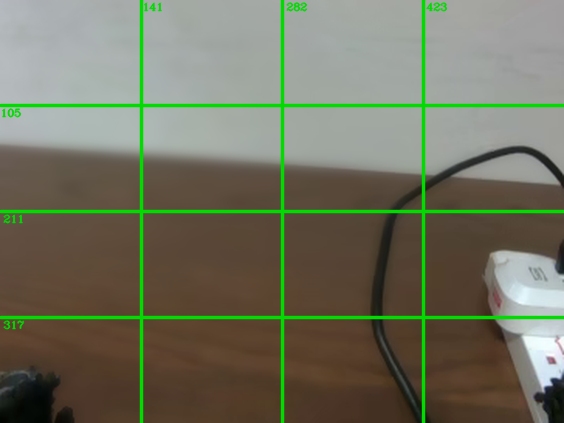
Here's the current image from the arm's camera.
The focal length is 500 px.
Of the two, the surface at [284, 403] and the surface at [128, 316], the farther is the surface at [128, 316].
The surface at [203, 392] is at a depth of 31.8 centimetres.
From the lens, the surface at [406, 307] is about 39.0 centimetres away.
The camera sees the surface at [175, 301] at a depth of 40.0 centimetres.
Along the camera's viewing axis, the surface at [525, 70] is 54.8 centimetres out.
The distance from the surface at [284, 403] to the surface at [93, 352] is 14.1 centimetres.
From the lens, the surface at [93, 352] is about 35.0 centimetres away.
